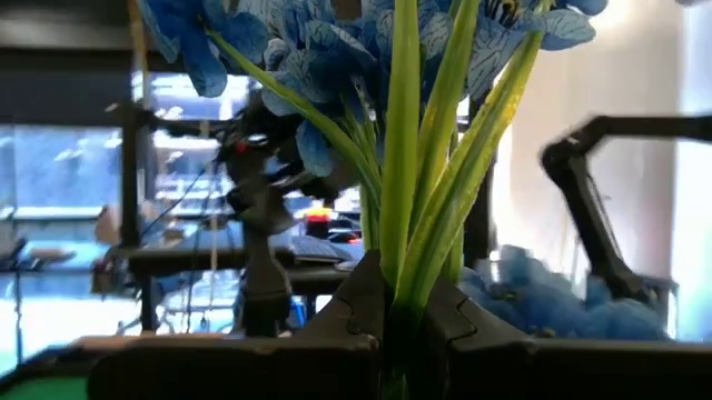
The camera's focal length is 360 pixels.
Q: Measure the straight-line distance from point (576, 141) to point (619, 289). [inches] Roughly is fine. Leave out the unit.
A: 10
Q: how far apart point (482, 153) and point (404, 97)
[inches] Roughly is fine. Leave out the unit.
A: 1
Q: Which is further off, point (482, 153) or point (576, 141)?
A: point (576, 141)
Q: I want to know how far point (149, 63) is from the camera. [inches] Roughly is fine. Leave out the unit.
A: 116
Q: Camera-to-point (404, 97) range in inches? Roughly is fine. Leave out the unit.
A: 4
